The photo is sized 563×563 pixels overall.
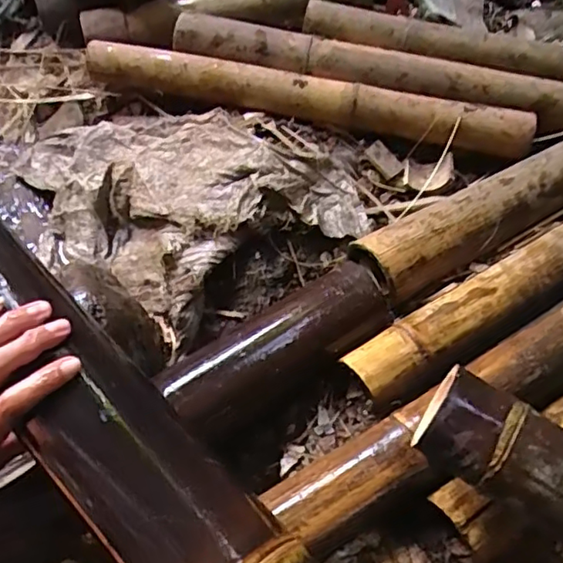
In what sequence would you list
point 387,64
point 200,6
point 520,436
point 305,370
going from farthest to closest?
point 200,6 → point 387,64 → point 305,370 → point 520,436

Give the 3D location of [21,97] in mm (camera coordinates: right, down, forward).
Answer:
(-374, -265, 854)

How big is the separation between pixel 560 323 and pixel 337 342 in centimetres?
21.4

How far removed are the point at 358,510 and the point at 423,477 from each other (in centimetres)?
6.2

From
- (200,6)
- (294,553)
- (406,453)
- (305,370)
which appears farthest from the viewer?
(200,6)

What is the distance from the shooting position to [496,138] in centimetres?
71.0

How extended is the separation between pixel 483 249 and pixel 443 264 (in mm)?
51

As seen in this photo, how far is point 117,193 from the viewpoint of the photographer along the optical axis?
2.330ft

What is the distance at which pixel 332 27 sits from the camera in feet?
2.58

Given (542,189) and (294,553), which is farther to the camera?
(542,189)

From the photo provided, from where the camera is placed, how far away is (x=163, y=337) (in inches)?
25.34

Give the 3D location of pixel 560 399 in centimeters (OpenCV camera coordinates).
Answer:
(25.8, 11.0, 54.9)

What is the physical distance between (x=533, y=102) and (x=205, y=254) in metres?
0.45

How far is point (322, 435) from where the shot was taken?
1.845 feet

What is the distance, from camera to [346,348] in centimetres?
57.5

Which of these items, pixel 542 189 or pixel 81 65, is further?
pixel 81 65

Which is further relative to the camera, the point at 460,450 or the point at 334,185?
the point at 334,185

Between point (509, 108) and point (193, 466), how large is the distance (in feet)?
1.87

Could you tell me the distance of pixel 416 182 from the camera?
2.402 ft

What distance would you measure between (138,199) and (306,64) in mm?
278

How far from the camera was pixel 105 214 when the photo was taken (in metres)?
0.71

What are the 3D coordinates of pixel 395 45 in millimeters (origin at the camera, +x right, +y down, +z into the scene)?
(152, -314, 791)

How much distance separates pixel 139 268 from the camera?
67.1 centimetres
